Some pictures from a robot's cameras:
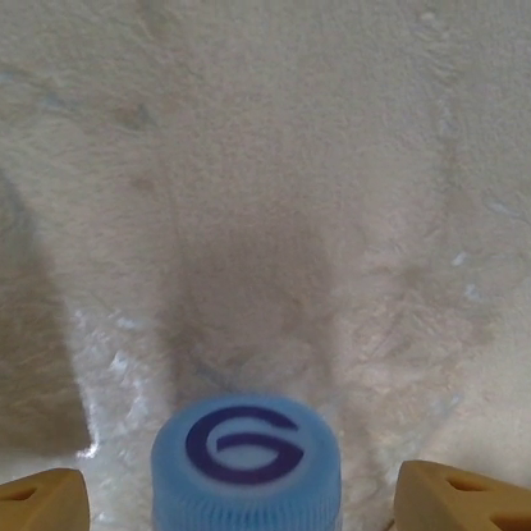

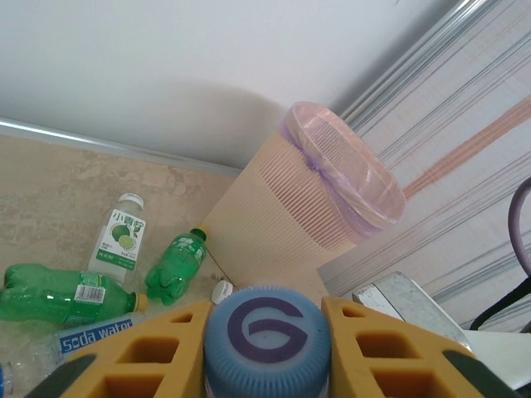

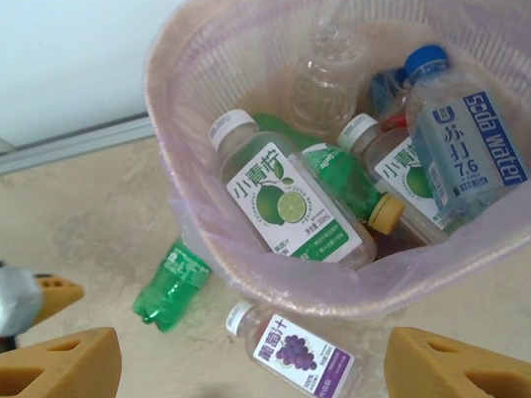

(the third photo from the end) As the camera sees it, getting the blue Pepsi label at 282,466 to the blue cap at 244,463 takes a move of 0.006 m to the left, 0.000 m up and 0.000 m forward.
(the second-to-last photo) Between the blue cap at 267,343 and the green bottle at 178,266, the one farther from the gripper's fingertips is the green bottle.
